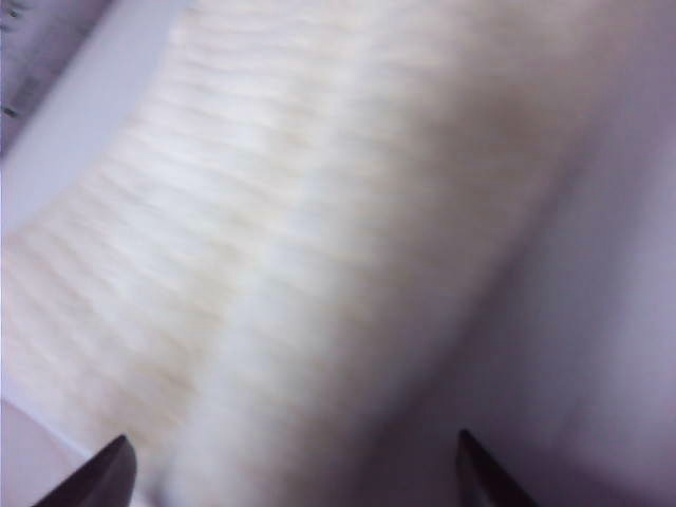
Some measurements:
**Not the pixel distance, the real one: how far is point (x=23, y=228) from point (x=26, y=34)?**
About 22.7 cm, straight-line.

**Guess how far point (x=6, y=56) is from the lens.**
It's 37.7 cm away.

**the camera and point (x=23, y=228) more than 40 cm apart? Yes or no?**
no

